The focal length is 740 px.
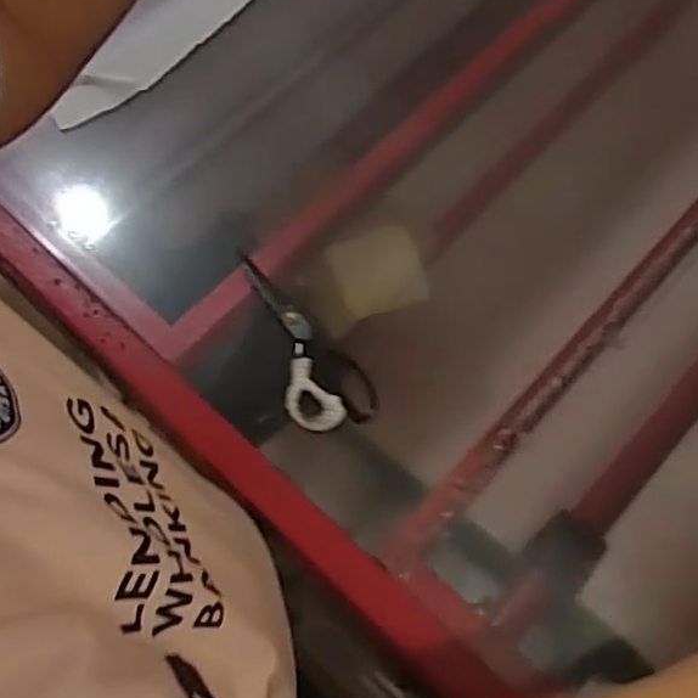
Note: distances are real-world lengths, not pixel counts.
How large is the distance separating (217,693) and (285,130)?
0.99 meters

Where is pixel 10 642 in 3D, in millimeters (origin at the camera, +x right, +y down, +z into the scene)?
(-114, 99, 249)

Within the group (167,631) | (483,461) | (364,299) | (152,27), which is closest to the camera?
(167,631)

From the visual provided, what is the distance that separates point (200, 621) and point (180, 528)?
0.174 feet

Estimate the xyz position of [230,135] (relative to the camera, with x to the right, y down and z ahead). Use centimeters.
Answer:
(-19.1, -34.3, 120.8)

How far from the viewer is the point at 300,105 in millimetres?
1214

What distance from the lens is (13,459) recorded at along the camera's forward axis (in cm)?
29.9

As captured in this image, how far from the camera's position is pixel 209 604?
39.8 centimetres

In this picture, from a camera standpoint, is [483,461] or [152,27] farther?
[152,27]

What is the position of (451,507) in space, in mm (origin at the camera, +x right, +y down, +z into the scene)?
(96, 149, 690)

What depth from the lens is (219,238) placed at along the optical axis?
1.25m

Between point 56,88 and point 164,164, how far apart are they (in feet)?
2.60

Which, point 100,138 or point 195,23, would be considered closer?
point 195,23

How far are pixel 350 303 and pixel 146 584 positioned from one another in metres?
0.81

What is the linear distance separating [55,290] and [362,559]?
0.43 m

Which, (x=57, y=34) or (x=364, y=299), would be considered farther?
(x=364, y=299)

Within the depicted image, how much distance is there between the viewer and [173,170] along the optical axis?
120.5 cm

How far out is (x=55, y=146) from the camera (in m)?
1.12

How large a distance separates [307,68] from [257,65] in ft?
0.26

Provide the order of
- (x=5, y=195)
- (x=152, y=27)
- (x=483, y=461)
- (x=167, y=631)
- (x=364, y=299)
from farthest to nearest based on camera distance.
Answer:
(x=364, y=299)
(x=152, y=27)
(x=5, y=195)
(x=483, y=461)
(x=167, y=631)

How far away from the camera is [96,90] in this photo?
0.91 m

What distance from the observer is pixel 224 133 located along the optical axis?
1.20 m

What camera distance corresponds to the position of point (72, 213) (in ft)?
3.78
